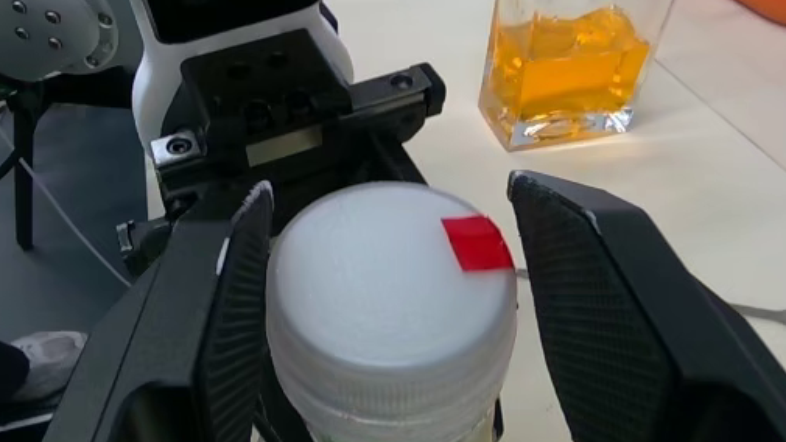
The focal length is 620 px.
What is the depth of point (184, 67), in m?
0.147
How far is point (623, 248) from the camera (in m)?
0.069
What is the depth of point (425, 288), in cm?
8.6
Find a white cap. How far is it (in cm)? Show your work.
Pixel: (391, 340)
Edges: (266, 318), (515, 318)
Span in pixels = 515 - 266 = 249 px
True span ≈ 3.5 cm
Distance = focal length × true span / span in pixels = 620 × 3.5 / 249 = 8.7 cm
